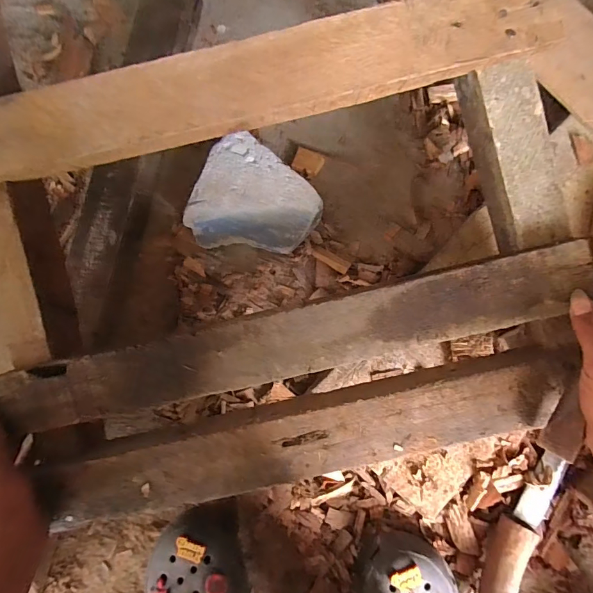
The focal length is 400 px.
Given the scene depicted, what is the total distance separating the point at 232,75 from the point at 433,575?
50.9 cm

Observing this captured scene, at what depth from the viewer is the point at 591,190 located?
453mm

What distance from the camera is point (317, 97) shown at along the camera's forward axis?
1.040 ft

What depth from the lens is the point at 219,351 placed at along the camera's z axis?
0.34m

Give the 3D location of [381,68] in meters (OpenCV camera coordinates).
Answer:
(0.067, -0.179, 0.314)

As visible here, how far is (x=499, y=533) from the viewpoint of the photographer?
1.410 feet

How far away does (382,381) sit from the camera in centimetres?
38.0

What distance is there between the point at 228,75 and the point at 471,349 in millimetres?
354

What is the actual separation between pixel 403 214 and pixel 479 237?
9.0 cm

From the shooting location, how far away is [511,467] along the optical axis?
1.432 ft

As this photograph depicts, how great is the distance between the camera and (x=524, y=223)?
1.137 feet

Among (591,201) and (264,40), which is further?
(591,201)

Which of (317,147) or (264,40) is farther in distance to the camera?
(317,147)

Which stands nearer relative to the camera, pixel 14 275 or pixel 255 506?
pixel 14 275

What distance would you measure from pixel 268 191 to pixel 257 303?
5.49 inches

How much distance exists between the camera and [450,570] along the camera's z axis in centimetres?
43.0

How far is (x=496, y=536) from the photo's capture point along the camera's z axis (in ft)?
1.42

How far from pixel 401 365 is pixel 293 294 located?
5.88 inches

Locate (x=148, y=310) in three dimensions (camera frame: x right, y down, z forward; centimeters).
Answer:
(-19.6, 1.8, 52.9)

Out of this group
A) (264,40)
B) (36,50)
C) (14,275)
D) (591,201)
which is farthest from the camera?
(36,50)

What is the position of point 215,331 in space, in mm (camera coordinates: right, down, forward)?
(-70, 30, 343)

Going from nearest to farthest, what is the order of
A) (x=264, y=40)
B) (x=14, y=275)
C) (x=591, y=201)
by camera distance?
1. (x=264, y=40)
2. (x=14, y=275)
3. (x=591, y=201)

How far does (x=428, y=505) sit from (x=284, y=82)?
0.44 metres
